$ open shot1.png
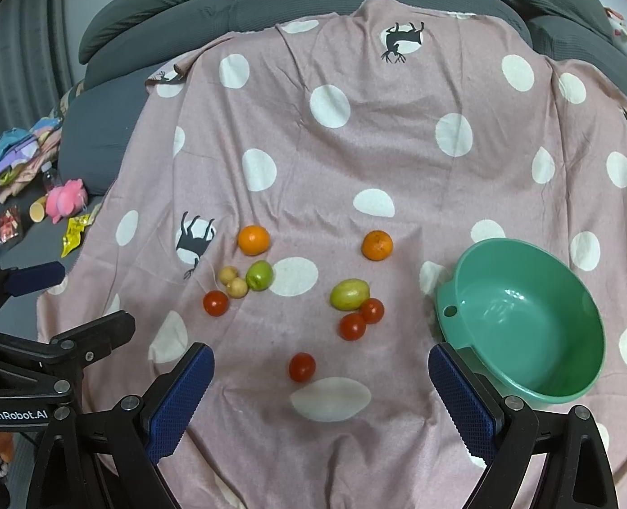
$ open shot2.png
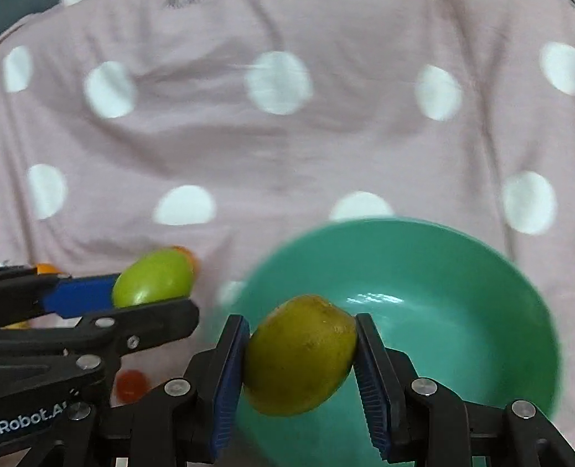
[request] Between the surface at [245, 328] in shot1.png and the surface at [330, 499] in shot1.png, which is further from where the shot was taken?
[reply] the surface at [245, 328] in shot1.png
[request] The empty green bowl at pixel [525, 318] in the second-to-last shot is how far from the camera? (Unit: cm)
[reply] 27.0 centimetres
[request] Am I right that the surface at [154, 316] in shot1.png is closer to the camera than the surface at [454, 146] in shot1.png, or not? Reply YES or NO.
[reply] YES
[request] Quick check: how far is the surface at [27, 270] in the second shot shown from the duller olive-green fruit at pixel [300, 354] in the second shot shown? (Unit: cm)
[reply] 14.4 centimetres
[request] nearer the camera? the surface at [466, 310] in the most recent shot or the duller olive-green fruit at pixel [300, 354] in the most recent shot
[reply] the duller olive-green fruit at pixel [300, 354] in the most recent shot
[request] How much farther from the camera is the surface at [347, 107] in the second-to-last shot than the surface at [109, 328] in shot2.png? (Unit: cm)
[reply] 27.7 centimetres
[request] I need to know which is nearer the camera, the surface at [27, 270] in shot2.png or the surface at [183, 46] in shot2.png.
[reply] the surface at [27, 270] in shot2.png
